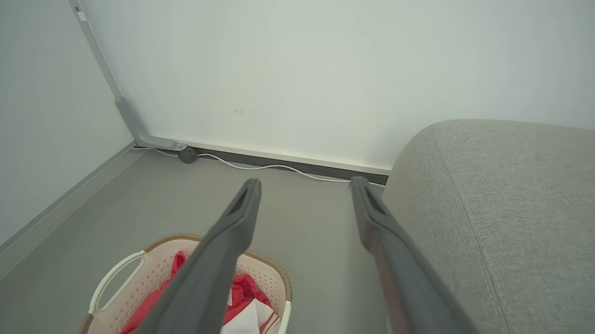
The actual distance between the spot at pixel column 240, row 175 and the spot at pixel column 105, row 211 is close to 37.2 centimetres.
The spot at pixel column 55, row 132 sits 53.0 centimetres from the camera.
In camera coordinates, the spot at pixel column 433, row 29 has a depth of 42.3 centimetres.
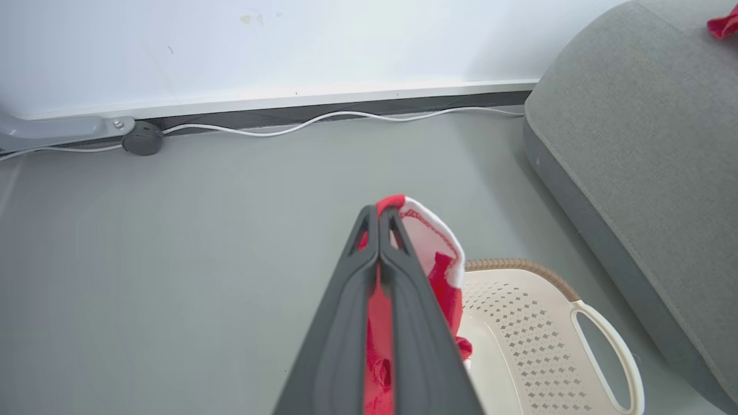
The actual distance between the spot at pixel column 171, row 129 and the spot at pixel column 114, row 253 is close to 20.8 centimetres.
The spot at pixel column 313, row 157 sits 48.1 centimetres from the camera.
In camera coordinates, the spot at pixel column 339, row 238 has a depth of 41.2 centimetres.
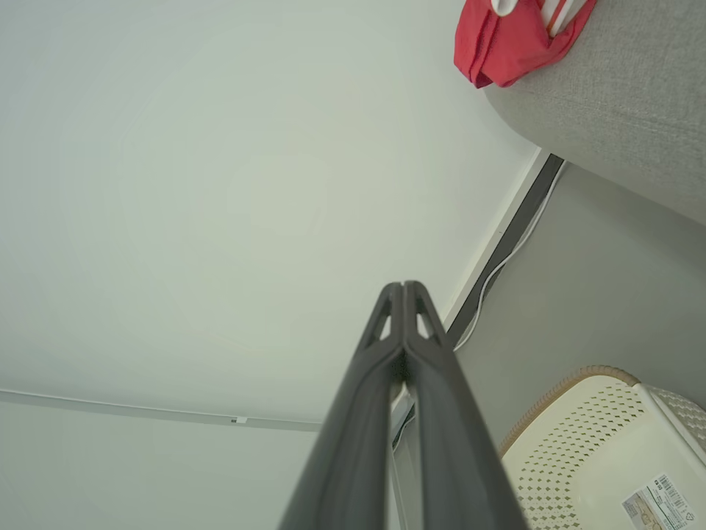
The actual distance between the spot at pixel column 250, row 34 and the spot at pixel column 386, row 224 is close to 35.6 centimetres.
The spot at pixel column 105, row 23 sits 46.8 centimetres from the camera.
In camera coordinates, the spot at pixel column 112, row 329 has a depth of 74.5 centimetres.
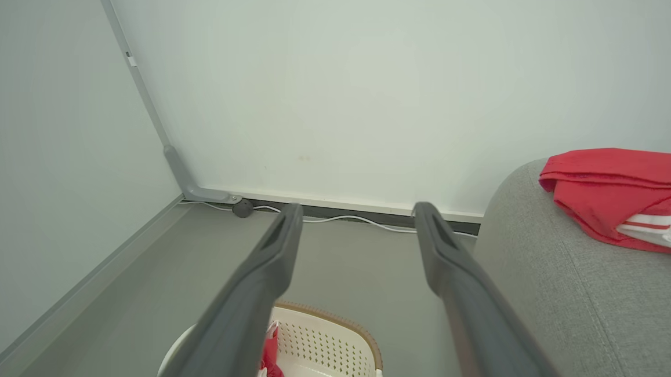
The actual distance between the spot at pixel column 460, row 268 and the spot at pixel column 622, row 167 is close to 29.1 centimetres.
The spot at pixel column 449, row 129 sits 57.5 centimetres from the camera.
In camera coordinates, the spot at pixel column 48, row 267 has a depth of 54.6 centimetres.
